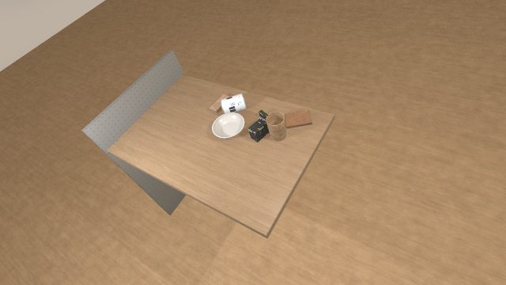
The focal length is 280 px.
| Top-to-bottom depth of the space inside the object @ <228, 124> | 2.8 cm |
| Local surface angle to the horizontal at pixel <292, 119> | 0° |
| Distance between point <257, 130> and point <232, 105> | 20.6 cm |
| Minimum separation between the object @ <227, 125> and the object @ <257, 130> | 3.9 cm |
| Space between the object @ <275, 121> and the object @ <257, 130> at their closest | 1.0 cm |
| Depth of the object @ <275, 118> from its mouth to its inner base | 9.9 cm |
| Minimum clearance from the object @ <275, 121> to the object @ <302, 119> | 1.6 cm |
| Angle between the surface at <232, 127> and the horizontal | 0° |
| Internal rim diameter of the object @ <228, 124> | 13.9 cm |
